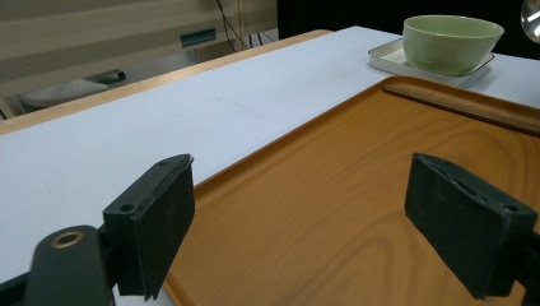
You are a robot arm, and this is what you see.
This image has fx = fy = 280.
d(the tray at pixel (331, 191), the green bowl at pixel (452, 42)) = 27.2 cm
the tray at pixel (331, 191) depth estimate = 22.1 cm
depth of the spot at pixel (394, 290) = 15.8 cm
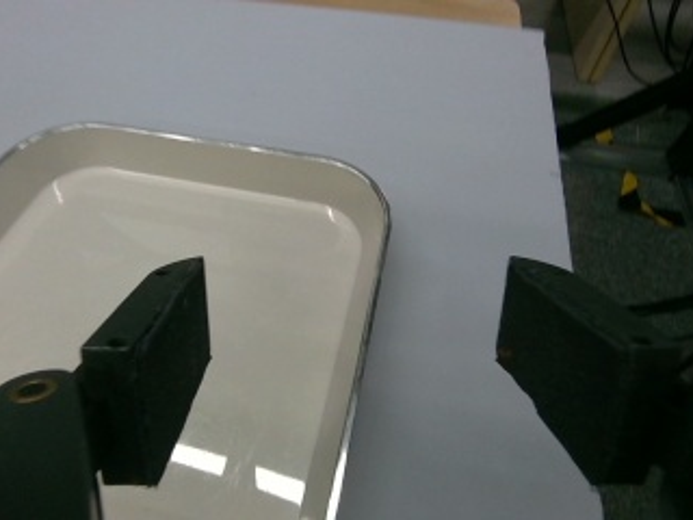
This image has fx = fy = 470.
d(the spot at pixel (520, 183), the dish at pixel (267, 302)) = 11.6 cm
the dish at pixel (267, 302) depth estimate = 15.8 cm
depth of the spot at pixel (416, 118) = 22.2 cm
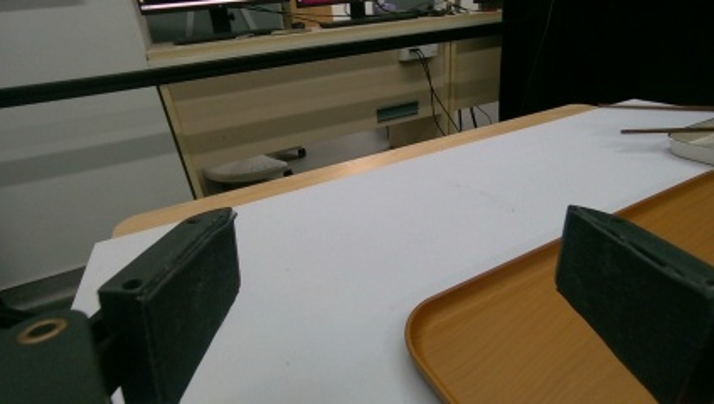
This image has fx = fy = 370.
d(the wooden tray at pixel (541, 337), the spot at pixel (278, 313)) = 16.3 cm
the wooden tray at pixel (541, 337) depth estimate = 20.6 cm
depth of the spot at pixel (349, 21) = 159.9 cm
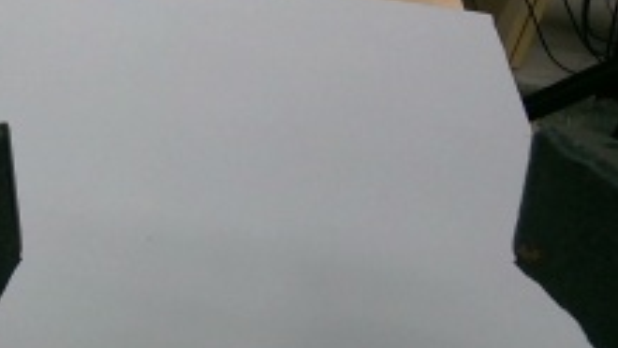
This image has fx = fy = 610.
d(the spot at pixel (543, 46), the spot at pixel (46, 166)) = 159.3 cm
the spot at pixel (599, 110) depth estimate = 147.1 cm
depth of the spot at pixel (203, 326) = 19.2 cm
